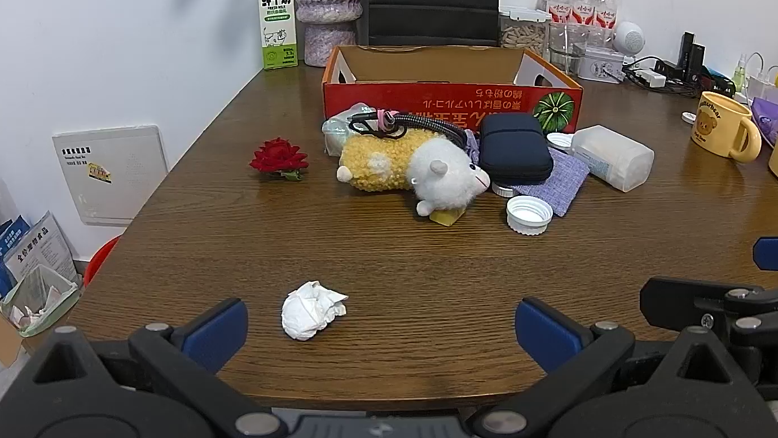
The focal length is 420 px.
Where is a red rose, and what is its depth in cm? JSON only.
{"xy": [277, 157], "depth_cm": 42.5}
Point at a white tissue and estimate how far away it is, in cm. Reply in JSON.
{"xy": [308, 307], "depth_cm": 26.0}
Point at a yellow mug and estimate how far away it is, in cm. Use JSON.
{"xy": [725, 128], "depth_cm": 48.1}
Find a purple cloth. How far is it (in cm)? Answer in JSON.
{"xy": [559, 189], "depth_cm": 39.5}
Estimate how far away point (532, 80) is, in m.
0.649
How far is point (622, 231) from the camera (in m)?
0.356
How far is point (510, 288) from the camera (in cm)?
30.1
